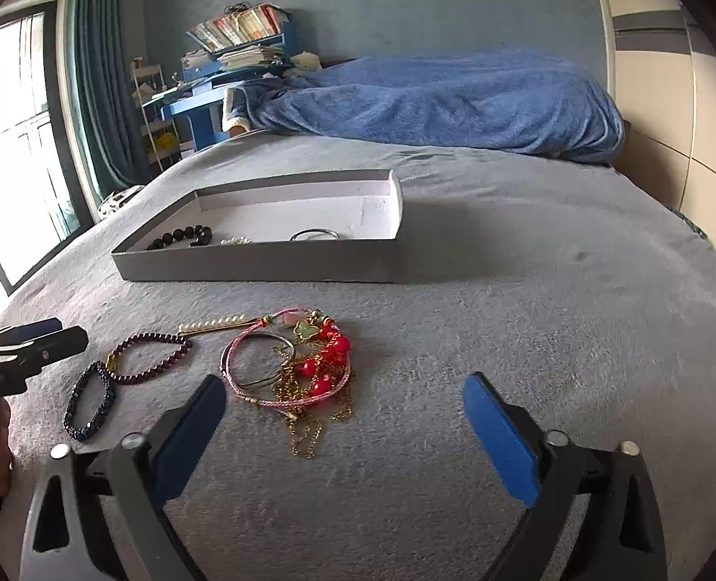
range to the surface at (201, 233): 30.1 centimeters
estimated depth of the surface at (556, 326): 17.5 centimeters
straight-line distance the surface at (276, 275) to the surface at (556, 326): 21.4 centimeters
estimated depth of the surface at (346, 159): 56.2 centimeters
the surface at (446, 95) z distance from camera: 76.0 centimeters
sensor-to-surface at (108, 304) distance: 22.4 centimeters
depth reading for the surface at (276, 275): 22.9 centimeters
